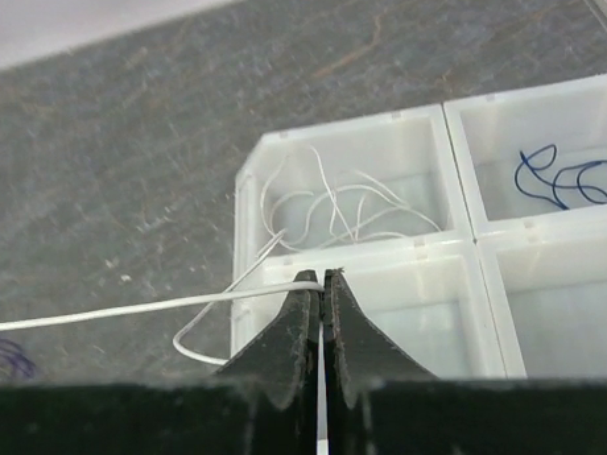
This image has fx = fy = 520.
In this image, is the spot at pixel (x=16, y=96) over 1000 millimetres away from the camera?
nope
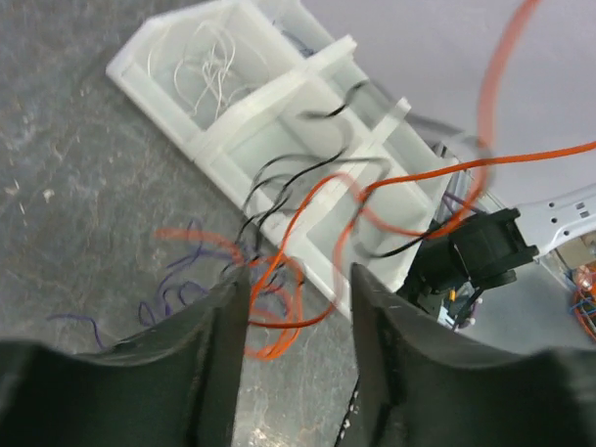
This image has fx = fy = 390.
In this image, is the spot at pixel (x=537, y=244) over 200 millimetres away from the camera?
yep
